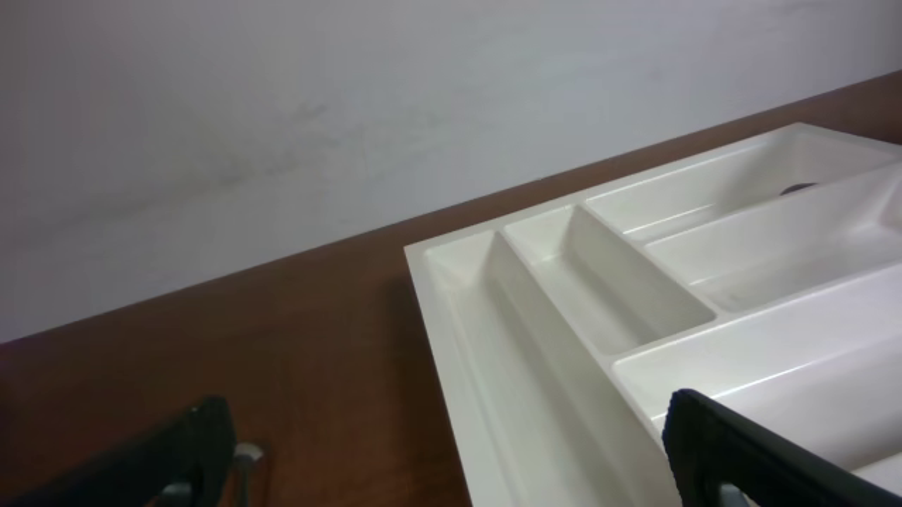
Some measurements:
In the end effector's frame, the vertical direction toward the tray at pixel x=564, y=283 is down.
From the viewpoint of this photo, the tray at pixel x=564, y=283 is 41.9 cm away.
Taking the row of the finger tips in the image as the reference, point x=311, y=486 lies below it.
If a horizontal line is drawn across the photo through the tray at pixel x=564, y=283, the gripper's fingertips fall below it.
